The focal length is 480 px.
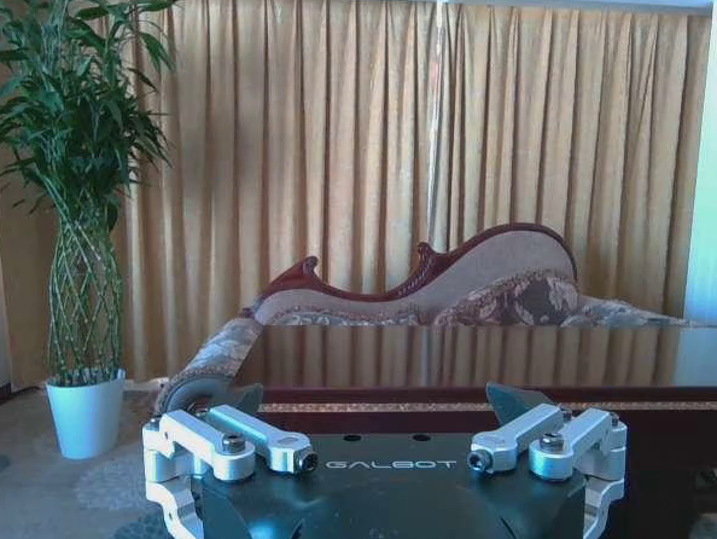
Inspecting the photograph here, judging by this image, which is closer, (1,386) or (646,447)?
(646,447)

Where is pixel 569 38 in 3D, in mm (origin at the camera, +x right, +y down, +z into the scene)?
(1273, -1398, 2914)

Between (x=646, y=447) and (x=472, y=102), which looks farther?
(x=472, y=102)

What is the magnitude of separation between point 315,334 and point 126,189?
2104 mm

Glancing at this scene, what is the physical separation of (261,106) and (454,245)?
1413mm

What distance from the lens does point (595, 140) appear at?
298.2cm

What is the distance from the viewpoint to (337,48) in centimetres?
278.1

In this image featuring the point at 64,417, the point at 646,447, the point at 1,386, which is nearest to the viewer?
the point at 646,447

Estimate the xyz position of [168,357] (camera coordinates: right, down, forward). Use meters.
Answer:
(-1.155, 0.532, 2.851)

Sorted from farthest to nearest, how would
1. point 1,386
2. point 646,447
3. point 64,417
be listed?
point 1,386, point 64,417, point 646,447

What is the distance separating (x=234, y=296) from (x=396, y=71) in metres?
1.648

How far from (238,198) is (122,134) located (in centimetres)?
85.2

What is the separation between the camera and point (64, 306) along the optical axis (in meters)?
2.066

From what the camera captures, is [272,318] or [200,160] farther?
[200,160]

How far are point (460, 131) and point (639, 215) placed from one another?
4.212ft

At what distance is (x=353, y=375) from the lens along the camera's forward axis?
32.65 inches

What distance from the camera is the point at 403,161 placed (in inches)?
112.02

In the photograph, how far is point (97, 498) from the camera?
1.795 metres

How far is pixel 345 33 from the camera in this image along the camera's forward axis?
9.089 ft

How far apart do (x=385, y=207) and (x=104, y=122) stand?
5.082ft

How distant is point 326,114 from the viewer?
2.811 meters

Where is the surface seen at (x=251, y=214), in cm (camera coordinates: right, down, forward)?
(-63.8, -32.7, 284.0)

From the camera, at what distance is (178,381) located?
143.1 cm
